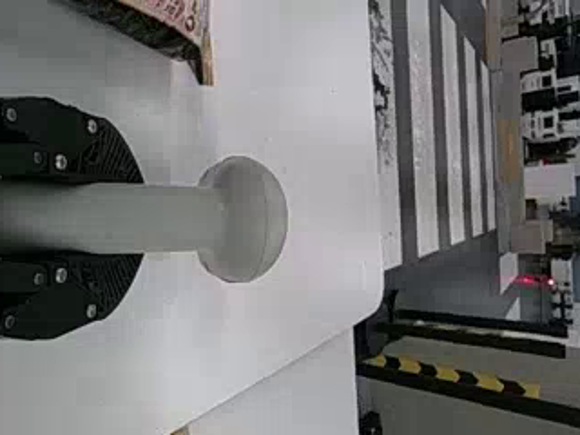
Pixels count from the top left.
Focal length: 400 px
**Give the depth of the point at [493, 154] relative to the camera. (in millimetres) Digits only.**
5788

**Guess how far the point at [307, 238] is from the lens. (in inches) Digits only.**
16

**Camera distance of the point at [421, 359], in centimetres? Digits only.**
223

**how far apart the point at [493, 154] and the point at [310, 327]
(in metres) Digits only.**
6.19

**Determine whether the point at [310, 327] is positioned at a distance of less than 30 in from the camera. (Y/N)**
Y

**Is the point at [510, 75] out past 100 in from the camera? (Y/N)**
Y

